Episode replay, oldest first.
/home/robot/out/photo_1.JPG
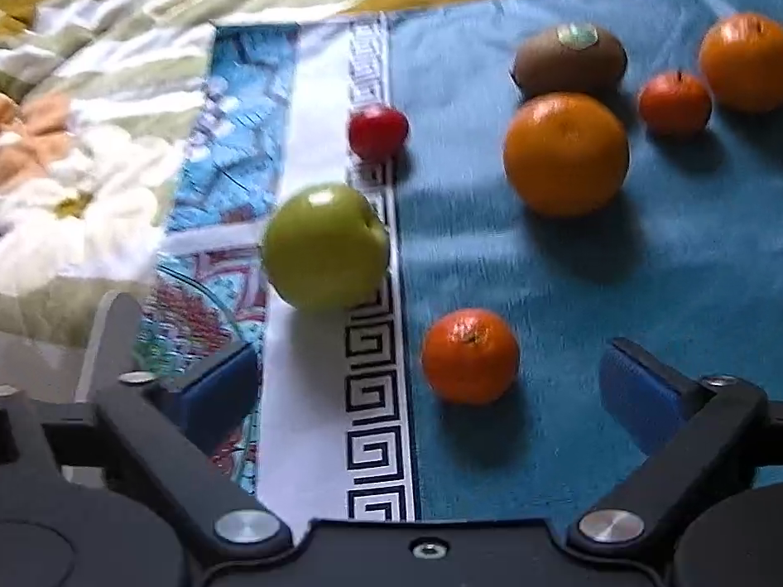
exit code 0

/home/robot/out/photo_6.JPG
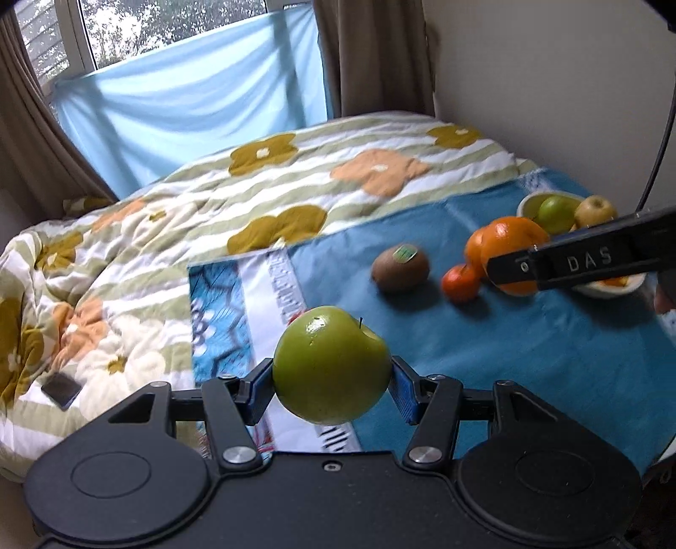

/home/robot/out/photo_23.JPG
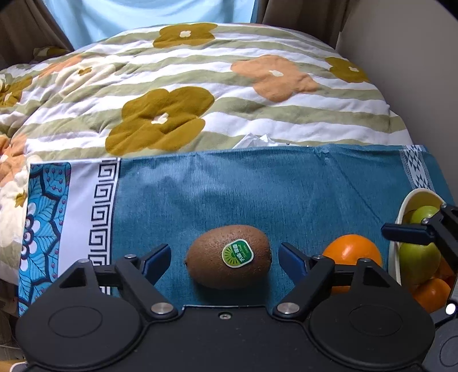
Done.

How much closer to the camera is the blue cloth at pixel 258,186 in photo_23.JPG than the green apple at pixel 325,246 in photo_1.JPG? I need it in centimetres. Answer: 3.7 centimetres
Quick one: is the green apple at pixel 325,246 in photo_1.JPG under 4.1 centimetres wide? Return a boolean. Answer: false
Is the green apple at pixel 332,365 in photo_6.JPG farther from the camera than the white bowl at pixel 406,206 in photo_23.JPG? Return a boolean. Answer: false
